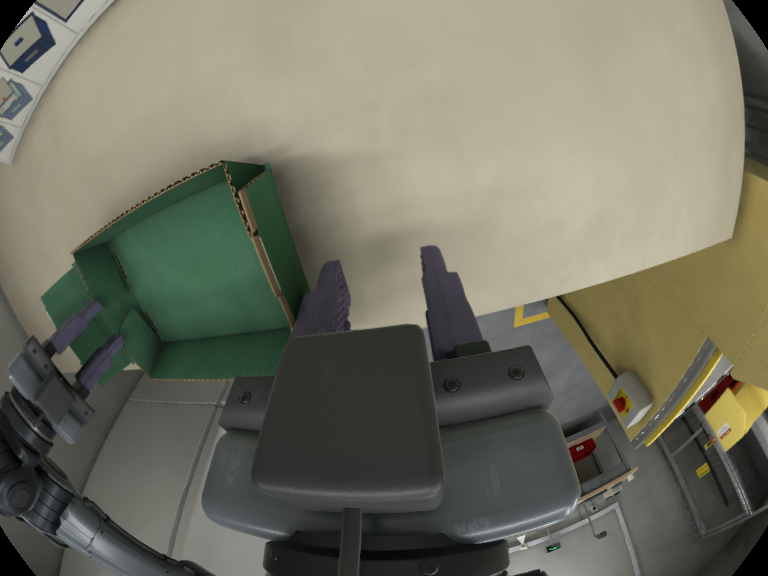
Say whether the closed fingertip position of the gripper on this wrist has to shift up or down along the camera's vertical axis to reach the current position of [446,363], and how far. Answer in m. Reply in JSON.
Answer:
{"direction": "down", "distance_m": 0.029}

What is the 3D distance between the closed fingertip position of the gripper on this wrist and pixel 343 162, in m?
0.09

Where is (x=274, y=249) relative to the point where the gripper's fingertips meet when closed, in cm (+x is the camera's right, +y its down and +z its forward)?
(-4.6, -0.8, -5.0)

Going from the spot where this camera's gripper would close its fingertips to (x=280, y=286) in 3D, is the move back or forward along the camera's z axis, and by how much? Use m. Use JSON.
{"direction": "back", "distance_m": 0.053}

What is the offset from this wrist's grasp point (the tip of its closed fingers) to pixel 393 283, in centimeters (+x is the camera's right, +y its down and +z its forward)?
(0.9, 0.5, 8.3)

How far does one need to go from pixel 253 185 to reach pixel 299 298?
0.203 ft

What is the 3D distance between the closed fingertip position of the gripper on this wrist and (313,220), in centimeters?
8.8

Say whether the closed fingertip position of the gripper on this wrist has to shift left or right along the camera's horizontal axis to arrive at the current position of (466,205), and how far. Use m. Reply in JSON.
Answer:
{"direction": "right", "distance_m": 0.066}

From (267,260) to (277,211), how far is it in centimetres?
4.6

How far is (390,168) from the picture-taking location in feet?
0.62

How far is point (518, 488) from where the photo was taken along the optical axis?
0.04 meters

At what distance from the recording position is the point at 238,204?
0.457 feet

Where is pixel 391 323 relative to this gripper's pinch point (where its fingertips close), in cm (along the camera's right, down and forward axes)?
(0.8, 4.3, 10.7)

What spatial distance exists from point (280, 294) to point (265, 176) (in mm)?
61

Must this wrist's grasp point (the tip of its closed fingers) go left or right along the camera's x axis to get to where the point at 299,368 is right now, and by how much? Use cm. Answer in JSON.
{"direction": "left", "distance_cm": 1.7}

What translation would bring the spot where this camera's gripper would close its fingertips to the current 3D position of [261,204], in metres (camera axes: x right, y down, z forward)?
(-0.050, -0.026, -0.057)

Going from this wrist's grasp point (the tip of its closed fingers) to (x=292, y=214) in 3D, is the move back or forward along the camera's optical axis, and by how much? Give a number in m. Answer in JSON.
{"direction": "forward", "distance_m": 0.046}

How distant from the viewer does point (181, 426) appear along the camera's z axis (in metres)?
0.58

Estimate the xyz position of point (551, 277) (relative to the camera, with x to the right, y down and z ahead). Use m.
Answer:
(0.171, -0.011, 0.242)

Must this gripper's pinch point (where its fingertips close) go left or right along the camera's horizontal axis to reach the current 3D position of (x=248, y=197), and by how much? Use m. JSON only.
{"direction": "left", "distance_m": 0.048}
